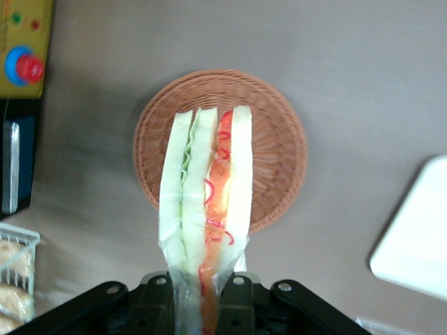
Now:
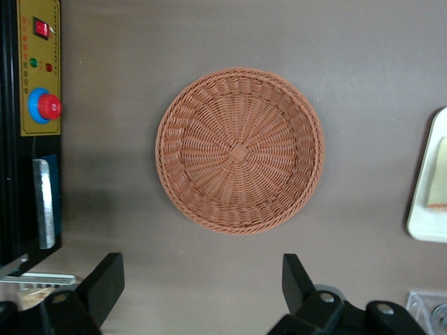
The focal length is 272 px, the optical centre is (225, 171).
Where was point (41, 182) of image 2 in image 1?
[10, 147]
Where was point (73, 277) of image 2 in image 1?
[38, 236]
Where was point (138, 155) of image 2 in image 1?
[119, 134]
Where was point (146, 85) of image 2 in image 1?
[139, 64]
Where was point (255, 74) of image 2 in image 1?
[251, 82]
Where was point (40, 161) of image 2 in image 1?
[12, 125]
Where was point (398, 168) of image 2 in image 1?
[376, 205]
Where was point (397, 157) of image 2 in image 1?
[378, 194]
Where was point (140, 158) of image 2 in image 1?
[120, 137]
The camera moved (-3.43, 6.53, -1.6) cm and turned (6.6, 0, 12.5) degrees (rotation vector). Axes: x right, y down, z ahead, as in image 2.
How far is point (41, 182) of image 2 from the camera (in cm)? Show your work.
In image 1: (10, 147)
Lens distortion: small
Without the rotation = (10, 147) rotated by (-6.6, 0, -12.5) degrees = (12, 226)
Disparity in y = 226 - 182 = 44 px
Pixels from centre = 226 - 171 = 55 px
Depth = (focal length · move down - pixels from centre · move ahead) / disparity = (272 · 6.53 - 55 · (-1.6)) / 44 = (1776.16 - (-88)) / 44 = 1864.16 / 44 = 42.4 cm
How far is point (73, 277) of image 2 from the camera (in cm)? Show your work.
In image 1: (38, 236)
Lens distortion: small
Without the rotation = (38, 236) rotated by (-6.6, 0, -12.5) degrees = (53, 311)
Disparity in y = 311 - 277 = 34 px
Pixels from centre = 311 - 171 = 140 px
Depth = (focal length · move down - pixels from centre · move ahead) / disparity = (272 · 6.53 - 140 · (-1.6)) / 34 = (1776.16 - (-224)) / 34 = 2000.16 / 34 = 58.8 cm
